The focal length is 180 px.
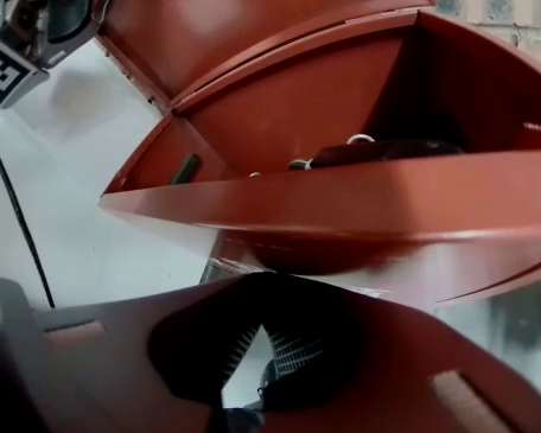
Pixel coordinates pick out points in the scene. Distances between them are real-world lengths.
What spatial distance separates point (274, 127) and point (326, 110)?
74 mm

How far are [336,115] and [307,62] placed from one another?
68 millimetres

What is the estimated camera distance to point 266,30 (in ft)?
0.384

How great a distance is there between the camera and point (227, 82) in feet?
0.556

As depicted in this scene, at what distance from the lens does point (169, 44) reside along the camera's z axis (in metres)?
0.144

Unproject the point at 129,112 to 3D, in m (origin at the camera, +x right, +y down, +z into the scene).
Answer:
(-0.256, -0.179, 0.237)

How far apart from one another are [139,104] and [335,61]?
0.333 metres

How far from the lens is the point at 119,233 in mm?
352

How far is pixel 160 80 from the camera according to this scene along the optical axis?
0.651 ft

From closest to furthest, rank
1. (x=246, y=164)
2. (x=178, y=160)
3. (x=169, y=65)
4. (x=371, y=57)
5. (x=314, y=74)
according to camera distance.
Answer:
(x=371, y=57) < (x=314, y=74) < (x=169, y=65) < (x=178, y=160) < (x=246, y=164)

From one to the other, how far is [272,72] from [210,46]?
0.083 metres

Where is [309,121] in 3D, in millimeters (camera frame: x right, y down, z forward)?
(48, -114, 196)

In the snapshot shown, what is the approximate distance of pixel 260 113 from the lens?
0.204 meters

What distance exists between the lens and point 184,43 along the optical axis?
0.141 metres

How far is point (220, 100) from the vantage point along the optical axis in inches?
7.86

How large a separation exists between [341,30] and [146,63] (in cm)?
26.8

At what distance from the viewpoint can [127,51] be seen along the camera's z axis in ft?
0.507

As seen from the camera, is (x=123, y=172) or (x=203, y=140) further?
(x=203, y=140)

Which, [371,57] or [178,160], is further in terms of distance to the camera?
[178,160]

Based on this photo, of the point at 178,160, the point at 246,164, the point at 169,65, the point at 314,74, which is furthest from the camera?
the point at 246,164

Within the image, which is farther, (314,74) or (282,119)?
(282,119)

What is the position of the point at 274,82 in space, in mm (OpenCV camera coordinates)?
(5, -143, 160)

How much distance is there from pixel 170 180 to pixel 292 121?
0.200 meters
